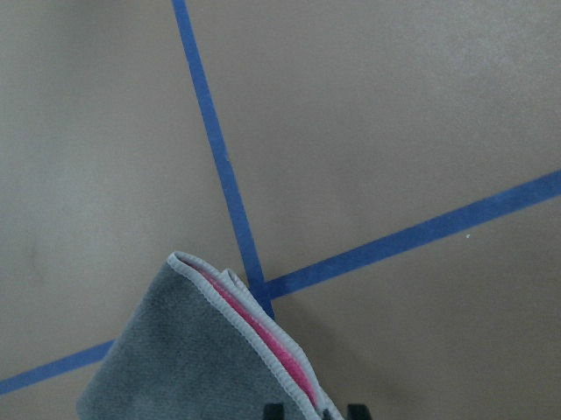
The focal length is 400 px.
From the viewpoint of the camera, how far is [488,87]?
0.223 meters

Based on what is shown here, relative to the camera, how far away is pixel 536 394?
0.201 meters

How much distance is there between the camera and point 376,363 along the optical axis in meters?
0.236

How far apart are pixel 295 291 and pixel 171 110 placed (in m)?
0.175

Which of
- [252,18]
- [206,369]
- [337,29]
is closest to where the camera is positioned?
[206,369]

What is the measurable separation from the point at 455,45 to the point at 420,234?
11.1 centimetres

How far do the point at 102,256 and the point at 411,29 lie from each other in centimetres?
29.1

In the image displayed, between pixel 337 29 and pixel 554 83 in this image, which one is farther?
pixel 337 29

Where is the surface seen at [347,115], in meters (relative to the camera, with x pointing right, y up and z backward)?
(0.043, 0.059, -0.257)

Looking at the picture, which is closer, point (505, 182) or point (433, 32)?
point (505, 182)

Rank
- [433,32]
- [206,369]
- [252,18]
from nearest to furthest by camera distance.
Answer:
[206,369]
[433,32]
[252,18]

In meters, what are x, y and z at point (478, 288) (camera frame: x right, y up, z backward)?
(0.106, -0.043, -0.216)

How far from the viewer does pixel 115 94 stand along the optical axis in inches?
13.86

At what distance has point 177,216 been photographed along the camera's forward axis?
31.0 cm

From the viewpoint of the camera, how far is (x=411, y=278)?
231 millimetres

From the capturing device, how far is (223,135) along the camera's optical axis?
29.8 centimetres

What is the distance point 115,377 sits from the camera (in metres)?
0.239

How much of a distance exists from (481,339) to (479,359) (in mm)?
11

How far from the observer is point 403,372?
0.753ft

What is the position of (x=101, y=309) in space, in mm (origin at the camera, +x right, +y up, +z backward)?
(-149, -84, -336)

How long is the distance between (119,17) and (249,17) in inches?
5.44

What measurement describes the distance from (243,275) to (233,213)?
44mm

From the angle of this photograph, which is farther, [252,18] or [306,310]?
[252,18]
